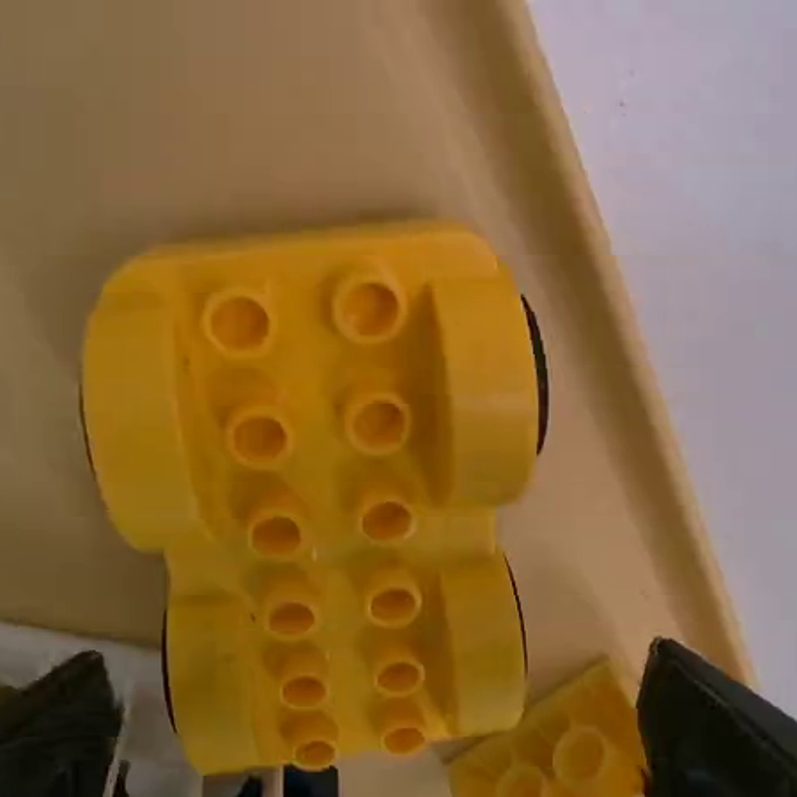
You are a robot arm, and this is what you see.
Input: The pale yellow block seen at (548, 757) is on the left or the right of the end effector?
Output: right
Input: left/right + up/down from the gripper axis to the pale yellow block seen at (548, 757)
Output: right 3.7 centimetres, down 5.4 centimetres
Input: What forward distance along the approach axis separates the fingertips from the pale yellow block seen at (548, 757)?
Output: 3.1 centimetres
